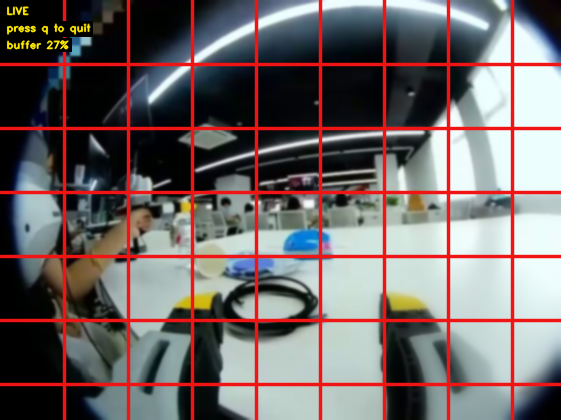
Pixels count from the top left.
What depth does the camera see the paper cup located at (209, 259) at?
About 36.6 centimeters.
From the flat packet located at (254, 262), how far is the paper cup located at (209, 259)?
About 10.2 centimeters.
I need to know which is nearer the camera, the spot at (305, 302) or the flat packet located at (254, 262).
The spot at (305, 302).
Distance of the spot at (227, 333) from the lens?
About 16.1 centimeters.
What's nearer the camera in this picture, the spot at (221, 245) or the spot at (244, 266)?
The spot at (244, 266).
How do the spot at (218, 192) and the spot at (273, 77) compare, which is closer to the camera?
The spot at (273, 77).
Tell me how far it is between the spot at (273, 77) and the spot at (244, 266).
About 279.7 centimeters.
